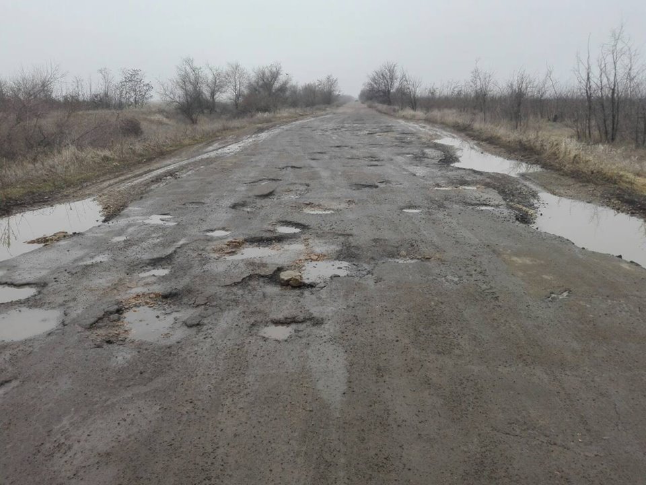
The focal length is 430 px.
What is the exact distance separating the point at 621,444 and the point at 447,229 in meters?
3.72

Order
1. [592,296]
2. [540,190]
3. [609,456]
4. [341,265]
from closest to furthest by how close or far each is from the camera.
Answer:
[609,456] → [592,296] → [341,265] → [540,190]

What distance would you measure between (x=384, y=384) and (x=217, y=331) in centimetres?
146

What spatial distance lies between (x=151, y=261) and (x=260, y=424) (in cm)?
302

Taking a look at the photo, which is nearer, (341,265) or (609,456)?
(609,456)

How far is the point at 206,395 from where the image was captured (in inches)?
108

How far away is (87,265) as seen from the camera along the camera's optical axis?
488cm

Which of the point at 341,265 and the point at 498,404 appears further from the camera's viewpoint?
the point at 341,265

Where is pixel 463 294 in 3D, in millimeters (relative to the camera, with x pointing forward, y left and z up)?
(4023, -1322, -483)

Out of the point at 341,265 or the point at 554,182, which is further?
the point at 554,182

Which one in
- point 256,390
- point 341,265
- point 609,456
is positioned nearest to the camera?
point 609,456

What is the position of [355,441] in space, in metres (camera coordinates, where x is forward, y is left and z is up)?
(2.35, -0.18, -1.09)

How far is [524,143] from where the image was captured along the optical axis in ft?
42.3

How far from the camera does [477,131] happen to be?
1794 centimetres

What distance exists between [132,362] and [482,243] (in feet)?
13.3

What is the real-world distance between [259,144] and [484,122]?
38.8 ft

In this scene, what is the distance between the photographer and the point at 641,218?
254 inches

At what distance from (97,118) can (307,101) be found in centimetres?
4659

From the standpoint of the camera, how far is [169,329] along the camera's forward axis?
11.6 feet

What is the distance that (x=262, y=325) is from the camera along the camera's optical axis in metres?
3.59

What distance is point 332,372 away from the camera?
2934 millimetres

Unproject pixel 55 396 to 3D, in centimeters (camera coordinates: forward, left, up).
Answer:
(278, 173, -99)

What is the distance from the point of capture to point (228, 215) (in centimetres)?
665
